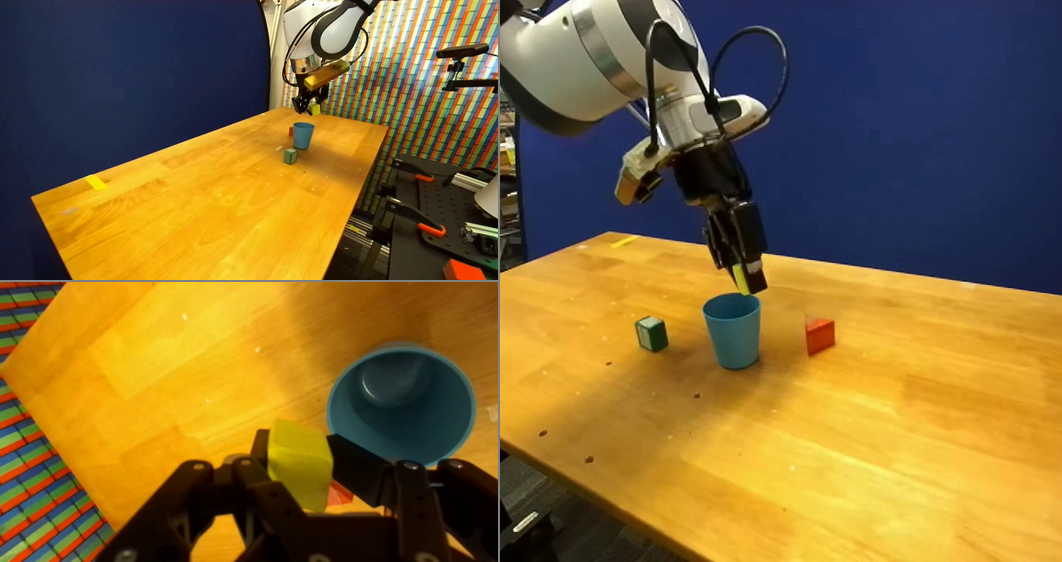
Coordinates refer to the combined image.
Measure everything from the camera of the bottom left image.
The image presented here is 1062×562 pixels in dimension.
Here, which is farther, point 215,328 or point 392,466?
point 215,328

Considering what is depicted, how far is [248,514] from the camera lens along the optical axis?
0.10 meters

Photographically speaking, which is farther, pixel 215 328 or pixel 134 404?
pixel 134 404

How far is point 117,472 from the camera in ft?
1.53

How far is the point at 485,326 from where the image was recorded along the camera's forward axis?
0.687 feet

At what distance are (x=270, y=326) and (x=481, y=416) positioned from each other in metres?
0.19

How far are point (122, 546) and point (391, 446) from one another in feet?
0.68

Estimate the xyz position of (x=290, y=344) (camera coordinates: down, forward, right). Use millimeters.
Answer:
(-71, 271, 38)

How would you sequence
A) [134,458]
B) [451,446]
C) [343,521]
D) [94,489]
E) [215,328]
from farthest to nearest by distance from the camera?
[94,489] > [134,458] > [215,328] > [451,446] > [343,521]

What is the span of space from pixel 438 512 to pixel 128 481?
0.46 meters

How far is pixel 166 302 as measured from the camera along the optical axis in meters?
0.31

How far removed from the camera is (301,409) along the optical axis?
11.55 inches

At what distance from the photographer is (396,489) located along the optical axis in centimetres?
10.2

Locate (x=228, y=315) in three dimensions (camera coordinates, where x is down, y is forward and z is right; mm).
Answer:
(-102, 285, -19)

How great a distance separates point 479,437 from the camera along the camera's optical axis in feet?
0.78

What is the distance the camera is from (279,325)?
0.27 meters

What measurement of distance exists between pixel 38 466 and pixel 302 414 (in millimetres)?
530

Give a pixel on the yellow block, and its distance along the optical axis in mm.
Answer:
(300, 466), 131 mm
